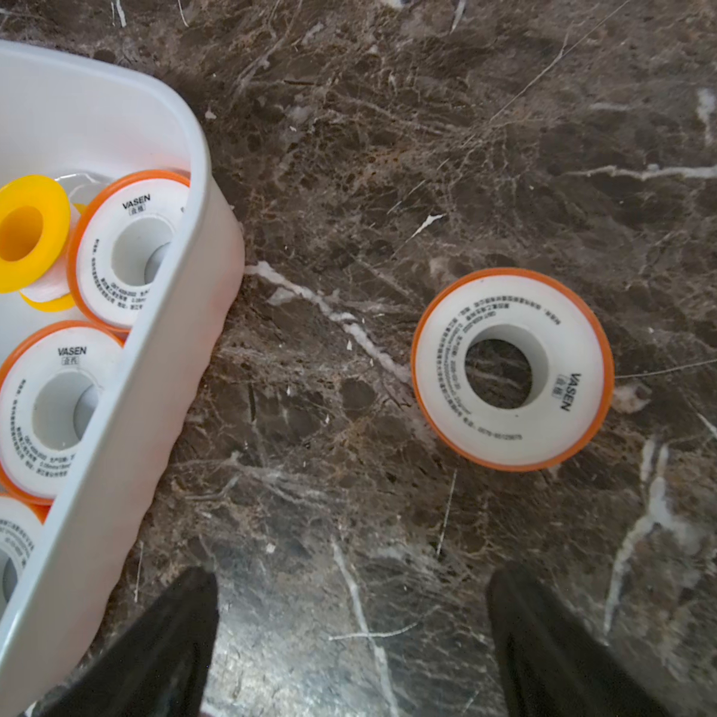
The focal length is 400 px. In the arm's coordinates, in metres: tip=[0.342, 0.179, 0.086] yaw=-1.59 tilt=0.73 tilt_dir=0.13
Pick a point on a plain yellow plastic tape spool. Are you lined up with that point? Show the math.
Plain yellow plastic tape spool: at (17, 232)
Going straight down, the gripper lands at: (377, 535)
Error right in the picture ≈ -0.176 m
Error up in the picture ≈ 0.129 m
Picture right, in the arm's axes = (cos(yaw), sin(yaw)) = (cos(-1.59), sin(-1.59)) = (-0.019, -1.000)
Picture up, in the arm's axes = (-sin(yaw), cos(yaw)) = (1.000, -0.019)
Move = error right × picture right + error up × picture up = -0.176 × (-0.019, -1.000) + 0.129 × (1.000, -0.019) = (0.132, 0.174) m
New position = tip + move = (0.342, 0.179) + (0.132, 0.174) = (0.474, 0.353) m
Distance to move = √(0.132² + 0.174²) = 0.218 m
Lined up (within 0.02 m)? 0.218 ≥ 0.02, so no
